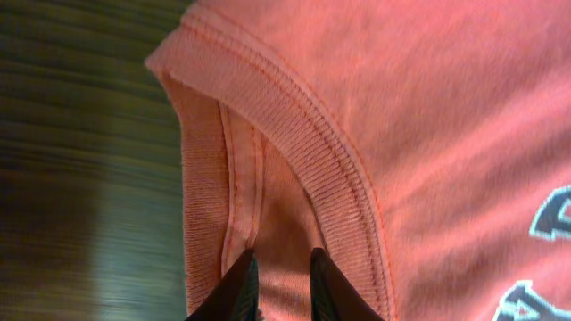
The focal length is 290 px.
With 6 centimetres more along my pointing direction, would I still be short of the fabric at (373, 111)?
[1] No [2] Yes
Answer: [1]
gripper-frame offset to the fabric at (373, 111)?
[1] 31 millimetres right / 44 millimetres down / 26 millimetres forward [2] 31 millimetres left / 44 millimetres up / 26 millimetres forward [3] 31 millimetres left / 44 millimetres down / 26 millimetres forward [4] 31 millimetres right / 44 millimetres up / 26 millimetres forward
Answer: [4]
